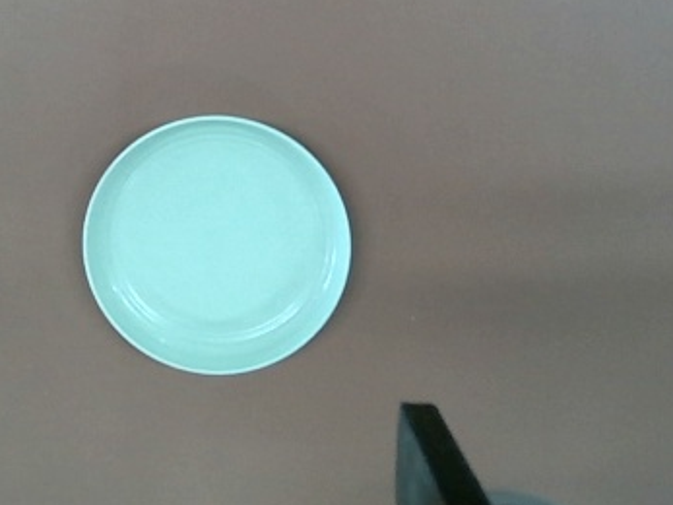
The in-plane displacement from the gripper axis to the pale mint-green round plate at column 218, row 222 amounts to 0.003 m right and 0.045 m down.
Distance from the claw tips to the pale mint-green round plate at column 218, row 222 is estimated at 0.407 m.
